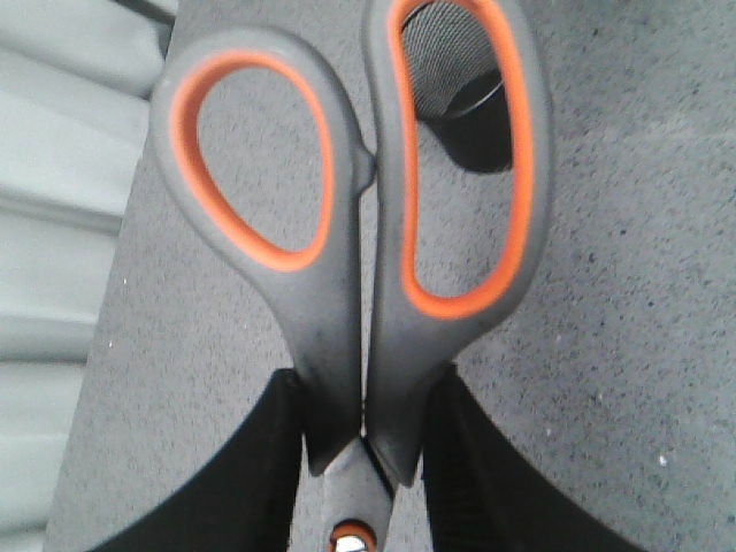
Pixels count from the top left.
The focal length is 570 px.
Which sits in front relative to the camera, pixel <445, 186> or pixel <419, 62>? pixel <419, 62>
Which sits in front relative to the camera, pixel <48, 127> or pixel <444, 452>? pixel <444, 452>
Which sits in front relative to the camera, pixel <653, 257> or pixel <362, 413>? pixel <362, 413>
what is distance between pixel <445, 186> and pixel <444, 452>
In metres, please. 0.345 m
Let me know whether pixel <607, 430> is farther from the camera than 0.8 m. True or false? false
how far is pixel <419, 62> from pixel <48, 127> in real life
In metres, please. 0.367 m
